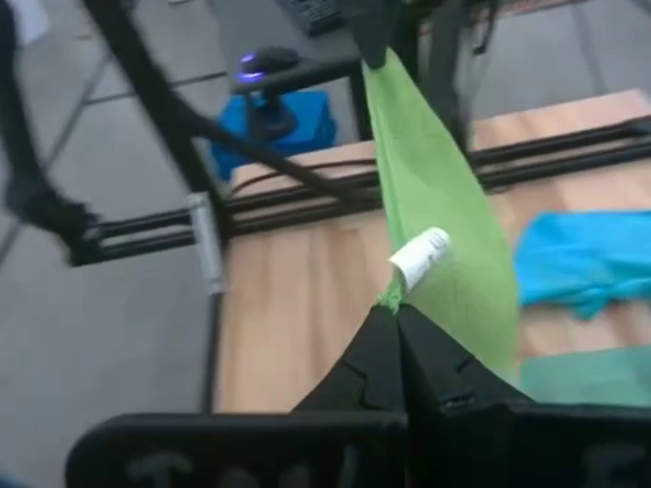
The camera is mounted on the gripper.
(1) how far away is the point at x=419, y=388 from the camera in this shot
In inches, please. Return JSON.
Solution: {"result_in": 2.9}
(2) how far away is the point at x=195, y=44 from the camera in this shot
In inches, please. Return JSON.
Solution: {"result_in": 118.3}
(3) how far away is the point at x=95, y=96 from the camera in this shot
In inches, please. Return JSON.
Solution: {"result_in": 116.7}
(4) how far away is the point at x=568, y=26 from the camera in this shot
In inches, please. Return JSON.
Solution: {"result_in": 104.3}
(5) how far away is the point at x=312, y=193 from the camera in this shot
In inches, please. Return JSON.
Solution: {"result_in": 29.3}
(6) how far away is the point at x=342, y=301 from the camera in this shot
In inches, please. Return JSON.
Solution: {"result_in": 24.5}
